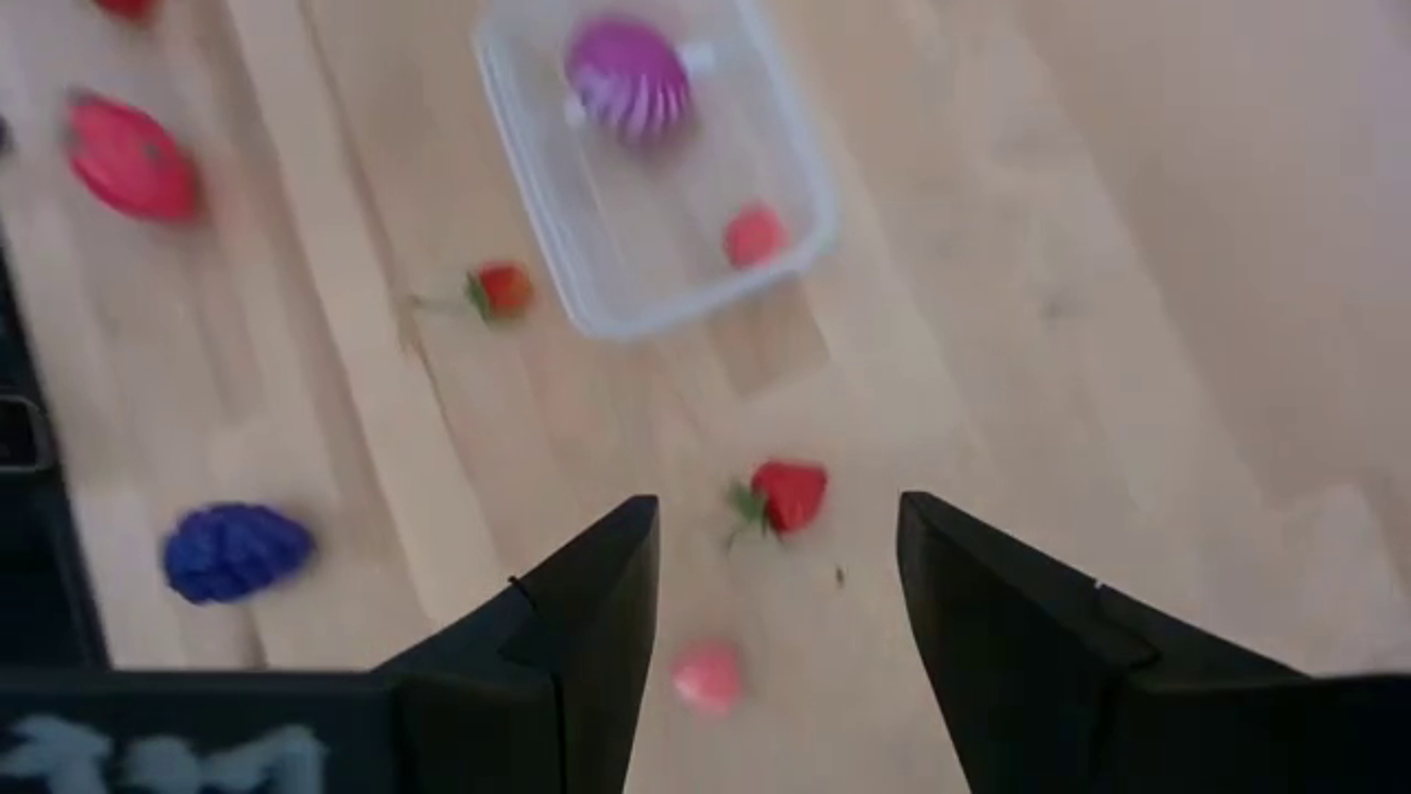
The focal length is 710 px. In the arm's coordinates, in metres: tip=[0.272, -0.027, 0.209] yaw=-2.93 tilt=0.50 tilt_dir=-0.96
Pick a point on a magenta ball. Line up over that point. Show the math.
Magenta ball: pixel (629, 80)
Where the gripper would land: (830, 491)
Error right in the image ~ -0.082 m
Error up in the image ~ 0.179 m
Image right, in the arm's axes = (cos(yaw), sin(yaw)) = (cos(-2.93), sin(-2.93)) = (-0.978, -0.210)
Image up, in the arm's axes = (-sin(yaw), cos(yaw)) = (0.210, -0.978)
Move = error right * image right + error up * image up = -0.082 * (-0.978, -0.210) + 0.179 * (0.210, -0.978) = (0.118, -0.158) m
Goal = tip + move = (0.272, -0.027) + (0.118, -0.158) = (0.390, -0.185) m
Length of the move = sqrt(0.118**2 + (-0.158)**2) = 0.197 m
Lined up to begin with (within 0.02 m)? 0.197 >= 0.02, so no
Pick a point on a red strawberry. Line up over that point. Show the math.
Red strawberry: pixel (128, 162)
Where the gripper would land: (830, 491)
Error right in the image ~ -0.358 m
Error up in the image ~ 0.169 m
Image right, in the arm's axes = (cos(yaw), sin(yaw)) = (cos(-2.93), sin(-2.93)) = (-0.978, -0.210)
Image up, in the arm's axes = (-sin(yaw), cos(yaw)) = (0.210, -0.978)
Move = error right * image right + error up * image up = -0.358 * (-0.978, -0.210) + 0.169 * (0.210, -0.978) = (0.386, -0.090) m
Goal = tip + move = (0.272, -0.027) + (0.386, -0.090) = (0.658, -0.117) m
Length of the move = sqrt(0.386**2 + (-0.090)**2) = 0.396 m
Lined up to begin with (within 0.02 m)? 0.396 >= 0.02, so no
